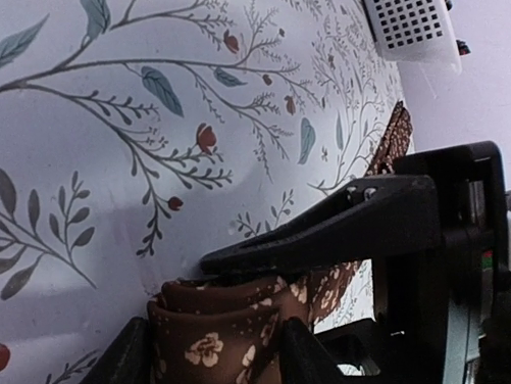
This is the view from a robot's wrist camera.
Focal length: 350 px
left-right and up-down from the gripper's centerline to the fabric located at column 214, row 332 = Left 0.0 centimeters, up 1.4 centimeters.
